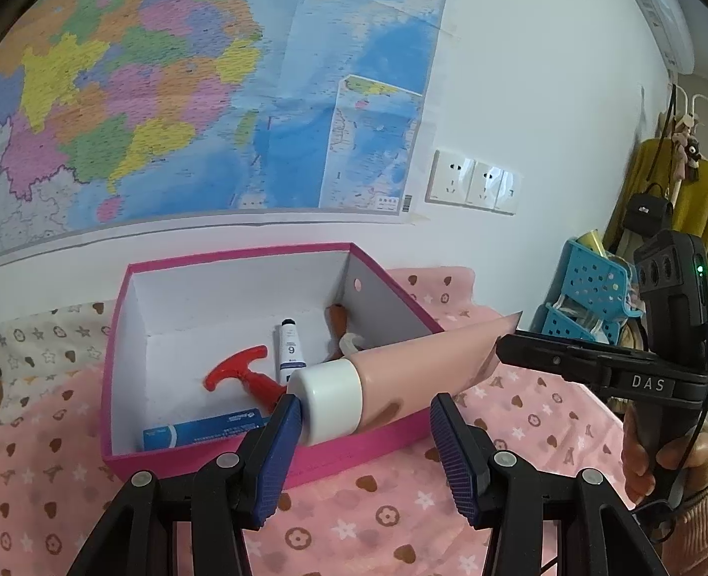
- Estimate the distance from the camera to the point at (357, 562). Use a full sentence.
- The camera sees the point at (357, 562) at a depth of 6 inches.
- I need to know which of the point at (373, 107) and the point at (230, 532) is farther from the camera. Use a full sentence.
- Between the point at (373, 107) and the point at (230, 532), the object deeper in the scene is the point at (373, 107).
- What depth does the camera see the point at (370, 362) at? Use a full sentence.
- Measured from the camera, the point at (370, 362) is 5 inches away.
